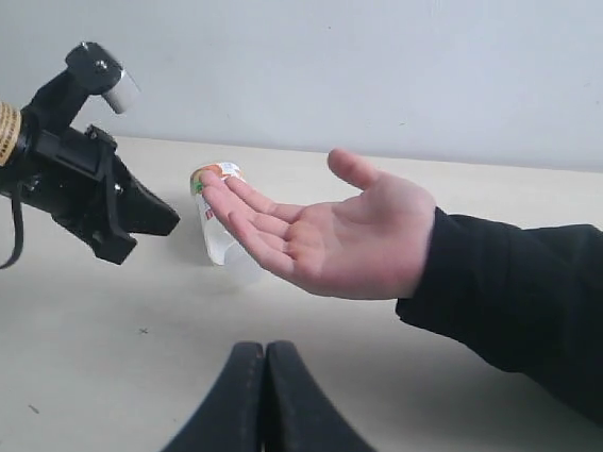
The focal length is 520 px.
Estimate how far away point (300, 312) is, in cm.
48.3
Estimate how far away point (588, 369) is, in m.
0.29
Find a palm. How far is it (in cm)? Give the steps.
Location: (358, 247)
Edges: (213, 210), (428, 234)
Size in the image = sqrt((428 - 213)**2 + (234 - 210)**2) = 216 px
True size ~ 13.7 cm
Distance = focal length * true size / size in the image = 520 * 13.7 / 216 = 33.0 cm
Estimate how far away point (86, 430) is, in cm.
40.0
